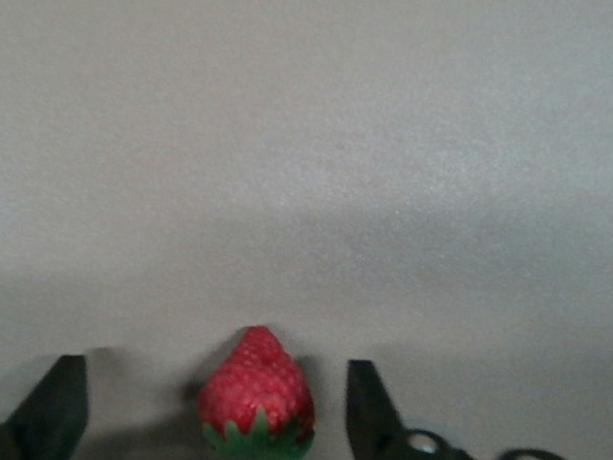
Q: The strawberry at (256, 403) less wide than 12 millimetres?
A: No.
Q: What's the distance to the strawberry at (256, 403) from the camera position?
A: 13.8 centimetres.
